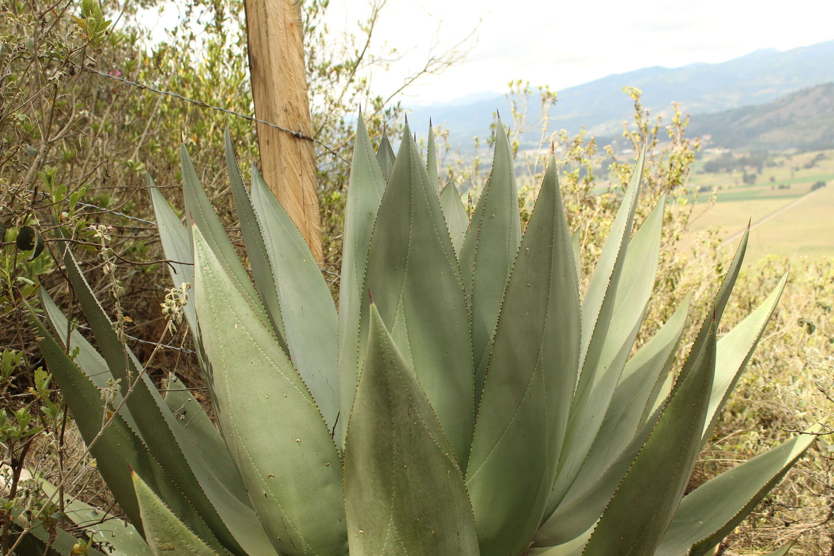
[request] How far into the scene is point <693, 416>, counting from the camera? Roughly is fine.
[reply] 128 cm.
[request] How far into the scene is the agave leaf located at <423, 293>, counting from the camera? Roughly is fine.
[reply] 145 cm.
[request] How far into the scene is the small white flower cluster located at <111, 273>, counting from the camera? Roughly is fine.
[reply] 153 cm.
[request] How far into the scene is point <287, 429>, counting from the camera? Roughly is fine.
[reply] 135 cm.
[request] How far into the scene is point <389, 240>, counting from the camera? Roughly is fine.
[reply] 147 cm.
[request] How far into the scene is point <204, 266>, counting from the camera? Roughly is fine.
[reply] 130 cm.
